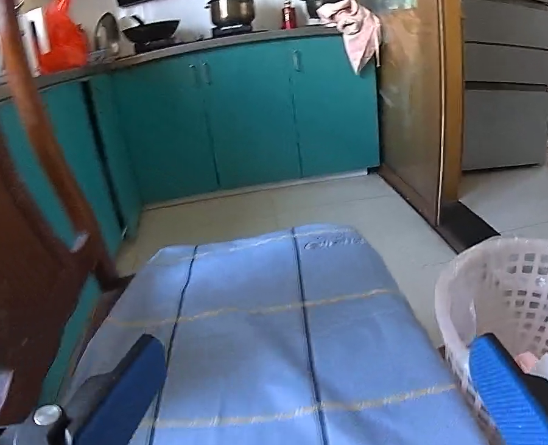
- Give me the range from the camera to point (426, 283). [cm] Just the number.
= 111
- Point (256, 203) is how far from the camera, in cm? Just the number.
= 180
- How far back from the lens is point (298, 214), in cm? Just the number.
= 163
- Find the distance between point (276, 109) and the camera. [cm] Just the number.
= 173
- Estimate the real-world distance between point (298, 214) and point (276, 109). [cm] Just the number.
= 52
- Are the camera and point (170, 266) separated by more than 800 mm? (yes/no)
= no
